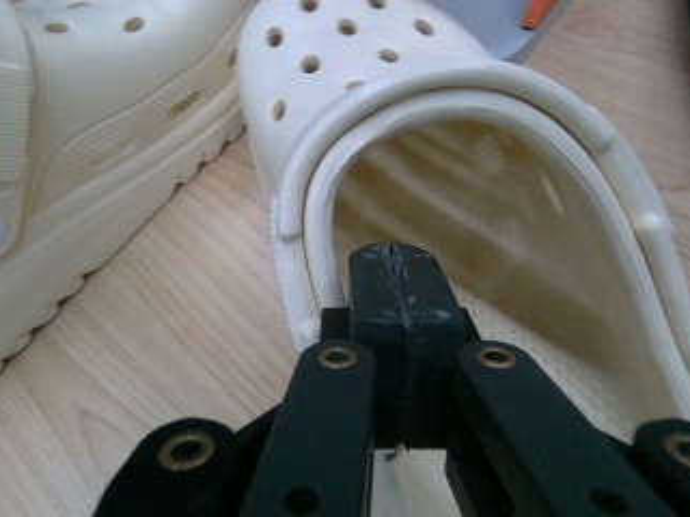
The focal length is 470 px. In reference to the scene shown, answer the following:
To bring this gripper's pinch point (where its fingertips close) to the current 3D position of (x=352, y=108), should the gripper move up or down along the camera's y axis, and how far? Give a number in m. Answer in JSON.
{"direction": "up", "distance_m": 0.038}

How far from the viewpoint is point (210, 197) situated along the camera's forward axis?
0.725 ft

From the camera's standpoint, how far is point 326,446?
0.180ft

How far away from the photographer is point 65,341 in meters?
0.201

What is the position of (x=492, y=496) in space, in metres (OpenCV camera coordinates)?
(0.020, 0.033, 0.064)

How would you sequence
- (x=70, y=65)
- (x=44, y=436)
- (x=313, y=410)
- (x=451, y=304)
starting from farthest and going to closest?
(x=44, y=436) → (x=70, y=65) → (x=451, y=304) → (x=313, y=410)

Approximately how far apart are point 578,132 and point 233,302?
143mm

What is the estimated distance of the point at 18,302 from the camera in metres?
0.184

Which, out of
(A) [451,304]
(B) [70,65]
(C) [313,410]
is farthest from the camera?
(B) [70,65]

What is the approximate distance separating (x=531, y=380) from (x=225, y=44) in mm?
187

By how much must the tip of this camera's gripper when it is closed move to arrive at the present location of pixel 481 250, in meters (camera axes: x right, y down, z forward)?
(0.040, -0.009, 0.060)

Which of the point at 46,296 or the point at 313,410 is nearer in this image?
the point at 313,410

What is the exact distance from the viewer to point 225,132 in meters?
0.223

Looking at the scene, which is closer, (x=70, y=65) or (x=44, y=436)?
(x=70, y=65)

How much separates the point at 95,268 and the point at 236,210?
0.217 ft

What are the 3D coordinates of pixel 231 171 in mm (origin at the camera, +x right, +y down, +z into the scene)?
(-54, -42, 225)

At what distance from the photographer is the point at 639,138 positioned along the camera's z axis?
7.75 inches

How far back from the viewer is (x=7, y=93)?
142mm

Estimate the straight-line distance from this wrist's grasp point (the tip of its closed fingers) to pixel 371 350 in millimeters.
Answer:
34

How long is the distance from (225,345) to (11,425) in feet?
0.301

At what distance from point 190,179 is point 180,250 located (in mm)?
38

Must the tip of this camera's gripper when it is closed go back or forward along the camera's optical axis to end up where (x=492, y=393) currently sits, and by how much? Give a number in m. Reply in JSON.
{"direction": "back", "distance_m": 0.048}

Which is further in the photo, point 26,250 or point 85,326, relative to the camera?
point 85,326

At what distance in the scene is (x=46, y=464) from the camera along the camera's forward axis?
0.180m

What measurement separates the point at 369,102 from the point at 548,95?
3.8cm

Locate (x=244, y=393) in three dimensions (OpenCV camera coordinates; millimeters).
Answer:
(-38, 51, 179)

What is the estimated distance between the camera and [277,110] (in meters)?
0.151
